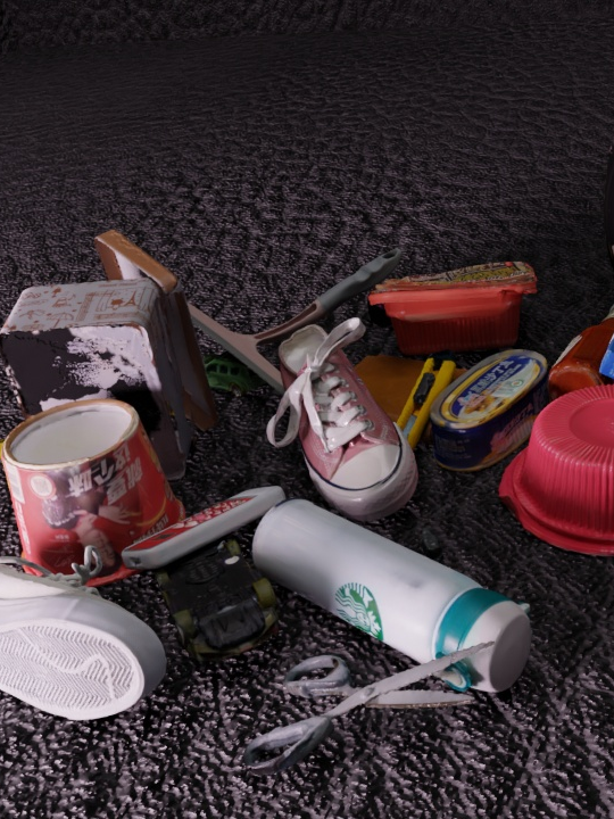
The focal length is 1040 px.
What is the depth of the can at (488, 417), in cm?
94.6
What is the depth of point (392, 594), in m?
0.685
